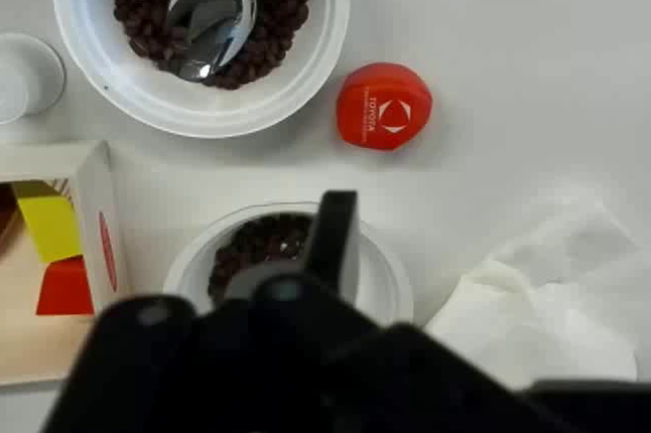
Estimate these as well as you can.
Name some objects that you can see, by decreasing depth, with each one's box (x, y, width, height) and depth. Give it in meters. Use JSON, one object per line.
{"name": "white bowl", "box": [163, 202, 250, 123], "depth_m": 0.512}
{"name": "red block", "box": [36, 256, 58, 59], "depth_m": 0.458}
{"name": "yellow block", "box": [11, 181, 70, 83], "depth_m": 0.441}

